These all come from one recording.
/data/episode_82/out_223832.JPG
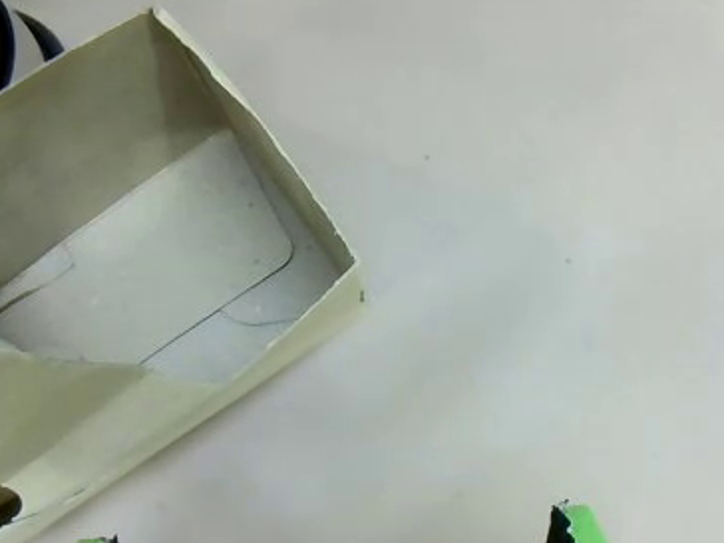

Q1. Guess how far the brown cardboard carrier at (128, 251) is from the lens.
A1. 247 mm, roughly.

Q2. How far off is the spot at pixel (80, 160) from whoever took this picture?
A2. It's roughly 217 mm from the lens.

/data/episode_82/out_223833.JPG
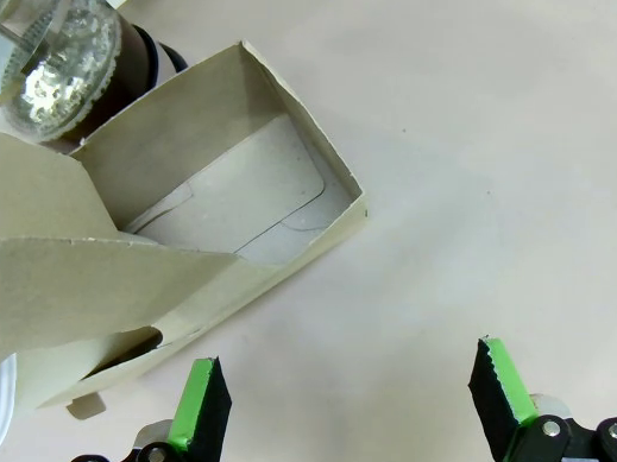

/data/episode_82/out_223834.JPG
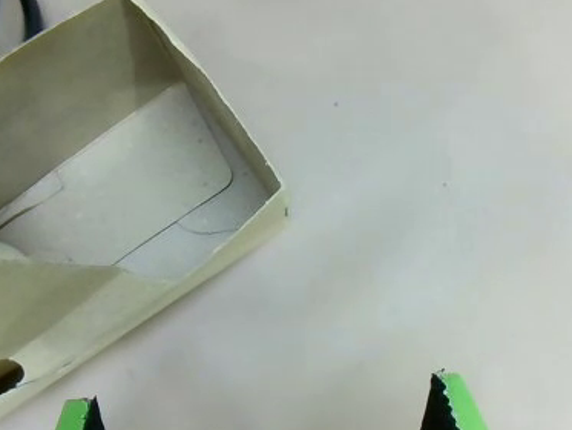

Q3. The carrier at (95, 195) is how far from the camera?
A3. Maybe 246 mm.

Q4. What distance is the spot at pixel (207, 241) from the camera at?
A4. The spot at pixel (207, 241) sits about 240 mm away.

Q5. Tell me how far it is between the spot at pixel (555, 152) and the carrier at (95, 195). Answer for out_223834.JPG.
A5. About 214 mm.

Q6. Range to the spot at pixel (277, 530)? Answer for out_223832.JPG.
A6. Its depth is about 228 mm.

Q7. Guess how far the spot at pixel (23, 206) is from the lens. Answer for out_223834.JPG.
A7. Approximately 246 mm.

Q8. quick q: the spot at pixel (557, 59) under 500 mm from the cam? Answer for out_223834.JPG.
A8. yep

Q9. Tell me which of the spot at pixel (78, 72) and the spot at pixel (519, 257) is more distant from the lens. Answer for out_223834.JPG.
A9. the spot at pixel (519, 257)

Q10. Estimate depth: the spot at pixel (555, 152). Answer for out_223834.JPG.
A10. It's 239 mm away.

